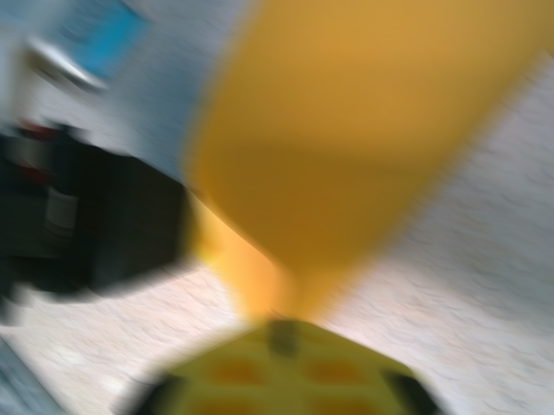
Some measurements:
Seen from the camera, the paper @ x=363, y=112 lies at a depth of 6 inches.
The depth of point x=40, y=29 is 5 inches.
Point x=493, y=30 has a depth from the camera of 5 inches.
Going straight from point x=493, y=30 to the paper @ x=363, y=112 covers 2 inches.
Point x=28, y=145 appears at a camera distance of 4 inches.
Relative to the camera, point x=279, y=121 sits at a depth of 6 inches.
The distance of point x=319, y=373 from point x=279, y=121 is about 5 inches.
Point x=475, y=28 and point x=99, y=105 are 10 inches apart.
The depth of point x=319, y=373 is 3 inches.
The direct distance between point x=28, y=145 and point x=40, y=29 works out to 2 inches.
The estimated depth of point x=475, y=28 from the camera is 5 inches.
